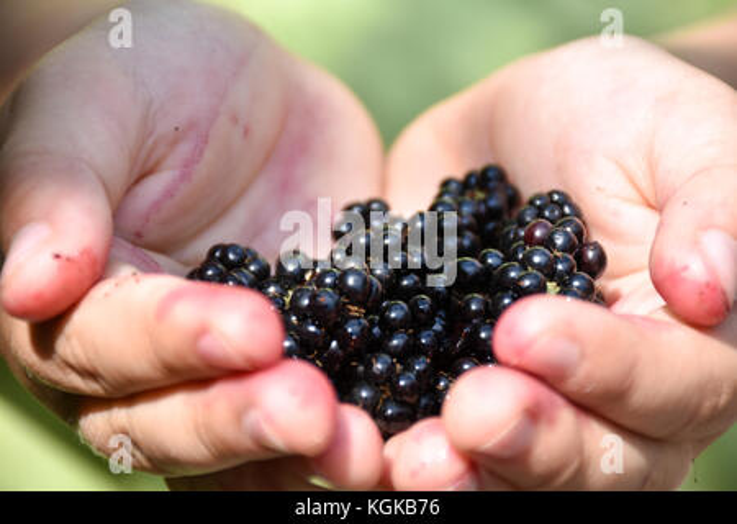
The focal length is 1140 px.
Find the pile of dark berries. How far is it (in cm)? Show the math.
Location: (398, 300)
Endpoints: (189, 277), (598, 244)
Size in the image = sqrt((598 - 189)^2 + (277 - 244)^2) = 410 px
Actual size: about 7.8 cm
Depth = focal length * actual size / size in the image = 1140 * 7.8 / 410 = 21.7 cm
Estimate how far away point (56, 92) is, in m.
0.217
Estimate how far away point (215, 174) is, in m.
0.259
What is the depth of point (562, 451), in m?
0.181
